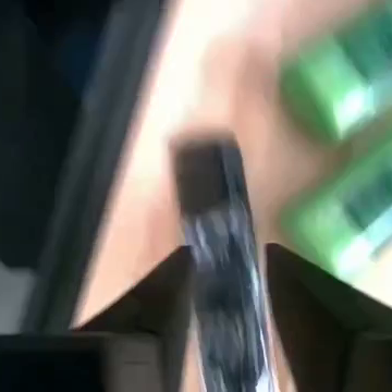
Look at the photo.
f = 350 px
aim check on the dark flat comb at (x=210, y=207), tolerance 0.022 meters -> yes
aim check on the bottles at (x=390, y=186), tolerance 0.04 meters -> no
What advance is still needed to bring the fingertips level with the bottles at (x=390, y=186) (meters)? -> 0.032
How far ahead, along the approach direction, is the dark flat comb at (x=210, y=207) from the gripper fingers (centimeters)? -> 2.4
